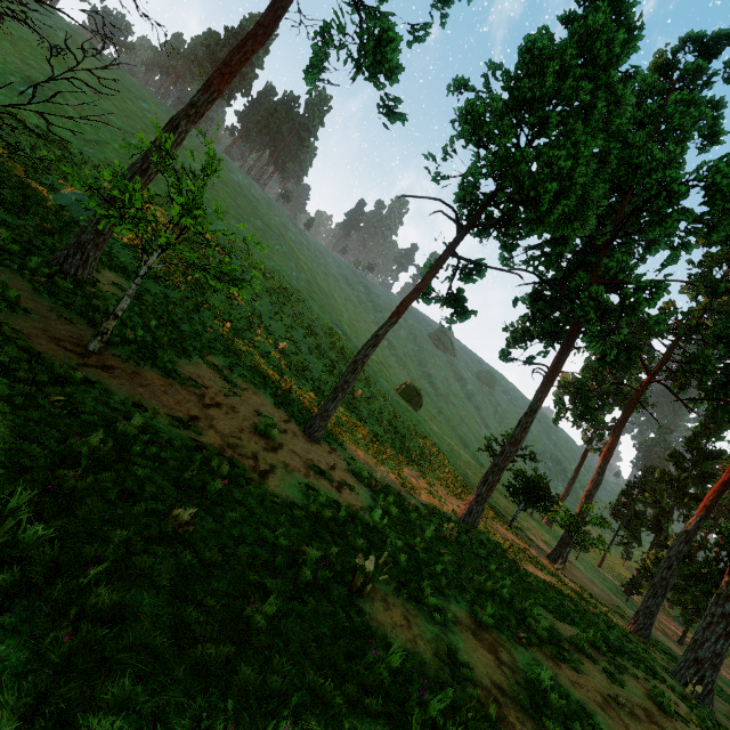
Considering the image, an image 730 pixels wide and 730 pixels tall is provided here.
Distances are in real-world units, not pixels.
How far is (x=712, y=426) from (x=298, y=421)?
2086 inches

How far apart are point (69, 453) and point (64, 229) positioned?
15.6 m

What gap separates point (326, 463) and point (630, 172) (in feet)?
62.3

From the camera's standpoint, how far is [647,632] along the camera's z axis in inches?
769

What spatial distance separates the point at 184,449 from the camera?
671 centimetres

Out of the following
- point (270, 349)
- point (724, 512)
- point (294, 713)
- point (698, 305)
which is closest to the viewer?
point (294, 713)

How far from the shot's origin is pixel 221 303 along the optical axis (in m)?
22.5

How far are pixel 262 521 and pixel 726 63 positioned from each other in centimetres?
3020

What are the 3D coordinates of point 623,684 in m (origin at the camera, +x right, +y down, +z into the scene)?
(6.31, 7.81, 8.91)

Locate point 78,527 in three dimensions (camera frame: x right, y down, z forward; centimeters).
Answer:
(-304, 172, 387)

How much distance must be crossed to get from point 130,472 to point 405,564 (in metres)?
5.79

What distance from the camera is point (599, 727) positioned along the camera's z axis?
647 cm

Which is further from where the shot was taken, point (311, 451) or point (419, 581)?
point (311, 451)

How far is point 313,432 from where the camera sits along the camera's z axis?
48.2ft

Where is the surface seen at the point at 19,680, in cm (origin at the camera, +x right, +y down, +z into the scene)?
(-236, 216, 250)

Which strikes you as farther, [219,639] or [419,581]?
[419,581]

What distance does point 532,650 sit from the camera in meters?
8.00

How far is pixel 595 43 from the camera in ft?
46.5

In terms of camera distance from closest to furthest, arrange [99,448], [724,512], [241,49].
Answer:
[99,448] < [241,49] < [724,512]

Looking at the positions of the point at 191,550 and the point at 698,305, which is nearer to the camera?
the point at 191,550

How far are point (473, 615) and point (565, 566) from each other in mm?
26111

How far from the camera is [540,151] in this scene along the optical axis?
47.6 feet

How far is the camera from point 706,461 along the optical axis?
42844 mm
